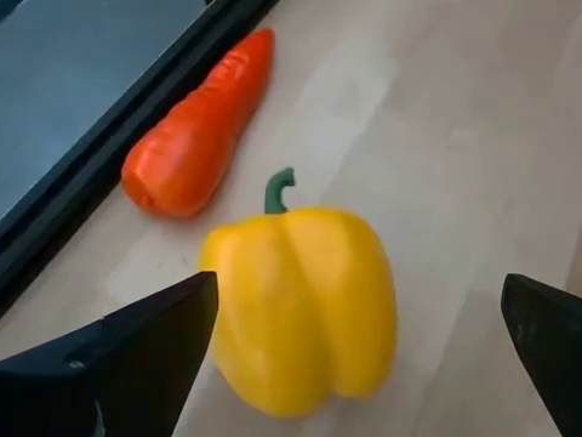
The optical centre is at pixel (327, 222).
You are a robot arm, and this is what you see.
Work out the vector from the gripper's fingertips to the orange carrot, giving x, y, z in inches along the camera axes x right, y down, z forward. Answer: (-2.9, -2.4, 3.1)
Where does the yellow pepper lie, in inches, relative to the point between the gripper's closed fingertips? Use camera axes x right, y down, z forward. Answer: (-0.8, 0.3, 0.9)
